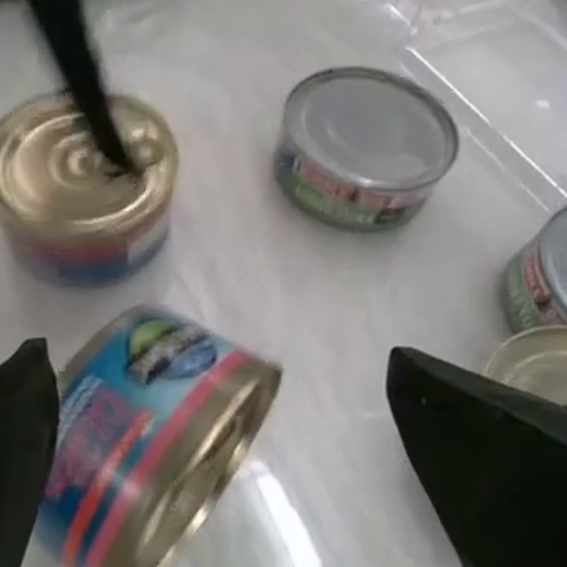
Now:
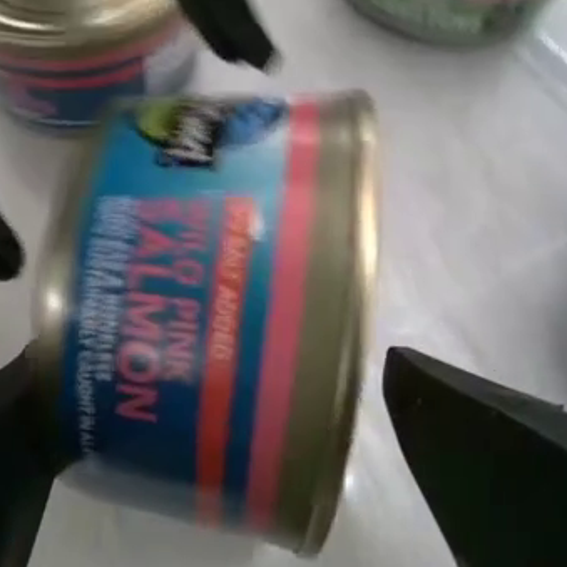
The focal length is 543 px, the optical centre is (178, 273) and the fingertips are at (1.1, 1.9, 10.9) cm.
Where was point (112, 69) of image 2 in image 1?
[105, 250]
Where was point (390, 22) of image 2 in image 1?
[311, 210]
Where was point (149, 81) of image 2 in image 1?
[130, 257]
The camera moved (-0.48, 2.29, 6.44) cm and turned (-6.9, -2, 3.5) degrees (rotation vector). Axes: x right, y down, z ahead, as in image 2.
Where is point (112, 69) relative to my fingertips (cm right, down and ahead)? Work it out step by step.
In image 1: (105, 250)
Lens distortion: small
With the camera's turn undone = (105, 250) rotated by (6.9, 2, -3.5) degrees = (120, 188)
Disparity in y = 188 - 69 = 119 px
Pixels from centre = 188 - 273 = -85 px
Depth = (focal length * move down - pixels from centre * move ahead) / disparity = (543 * 2.29 - (-85) * 6.44) / 119 = (1243.47 - (-547.4)) / 119 = 1790.87 / 119 = 15.0 cm
Right of the camera = (x - centre x) * depth / focal length = (112 - 178) * 15.0 / 543 = -1.8 cm
Down from the camera = (y - centre y) * depth / focal length = (69 - 273) * 15.0 / 543 = -5.6 cm
From the fingertips = (right, down, depth) - fingertips = (-1.8, -5.6, 15.0) - (1.1, 1.9, 10.9) = (-2.9, -7.5, 4.1) cm
Between the fingers? no
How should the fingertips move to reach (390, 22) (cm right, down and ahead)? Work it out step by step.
In image 1: (311, 210)
Lens distortion: small
With the camera's turn undone = (311, 210) rotated by (6.9, 2, -3.5) degrees = (328, 133)
Disparity in y = 133 - 22 = 111 px
Pixels from centre = 133 - 273 = -140 px
Depth = (focal length * move down - pixels from centre * move ahead) / disparity = (543 * 2.29 - (-140) * 6.44) / 111 = (1243.47 - (-901.6)) / 111 = 2145.07 / 111 = 19.3 cm
Right of the camera = (x - centre x) * depth / focal length = (390 - 178) * 19.3 / 543 = 7.5 cm
Down from the camera = (y - centre y) * depth / focal length = (22 - 273) * 19.3 / 543 = -8.9 cm
From the fingertips = (right, down, depth) - fingertips = (7.5, -8.9, 19.3) - (1.1, 1.9, 10.9) = (6.4, -10.8, 8.4) cm
Between the fingers? no
